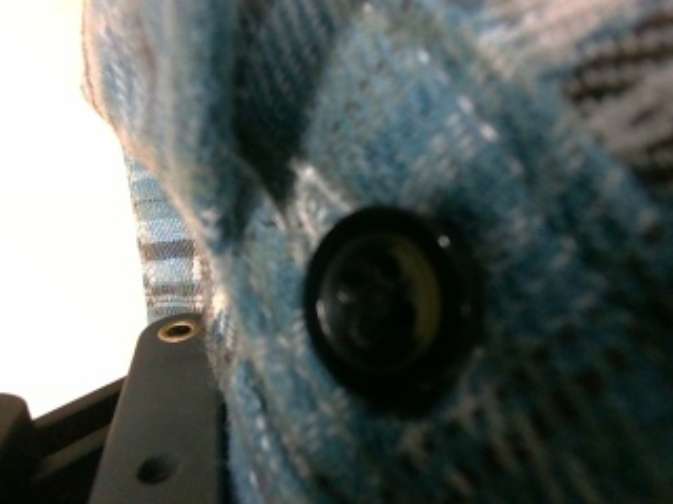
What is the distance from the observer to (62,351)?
0.141 meters

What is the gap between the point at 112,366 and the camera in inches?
5.51

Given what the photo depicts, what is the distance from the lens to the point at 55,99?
164 millimetres

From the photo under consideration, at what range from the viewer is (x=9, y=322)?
0.143m

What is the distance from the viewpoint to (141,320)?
14.4 cm

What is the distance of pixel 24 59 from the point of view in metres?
0.168

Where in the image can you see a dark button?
(385,305)

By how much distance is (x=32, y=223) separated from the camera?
151 mm

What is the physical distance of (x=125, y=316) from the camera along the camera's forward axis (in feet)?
0.472

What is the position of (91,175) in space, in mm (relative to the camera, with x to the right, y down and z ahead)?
(-82, -26, 156)

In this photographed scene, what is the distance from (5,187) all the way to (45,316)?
0.046m

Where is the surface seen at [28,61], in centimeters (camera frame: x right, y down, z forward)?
(-10.9, -6.8, 16.8)

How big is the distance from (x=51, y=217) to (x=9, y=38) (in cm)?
7.2
